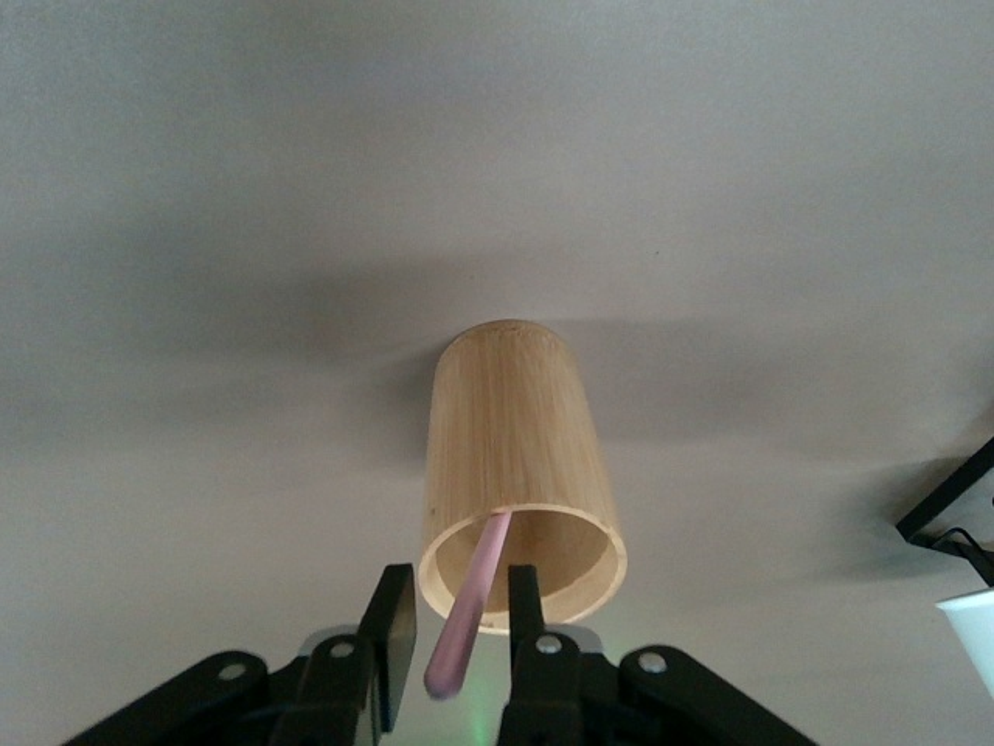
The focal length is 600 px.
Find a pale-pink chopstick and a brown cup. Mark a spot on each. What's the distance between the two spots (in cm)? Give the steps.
Pale-pink chopstick: at (468, 619), depth ≈ 15.4 cm
Brown cup: at (516, 467), depth ≈ 22.6 cm
Difference across the image ≈ 3.2 cm
Depth difference = 22.6 − 15.4 = 7.2 cm
Total distance = √(difference across the image² + depth difference²) = √(3.2² + 7.2²) = 7.9 cm
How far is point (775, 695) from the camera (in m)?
0.556
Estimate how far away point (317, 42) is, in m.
0.230
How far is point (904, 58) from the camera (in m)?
0.241
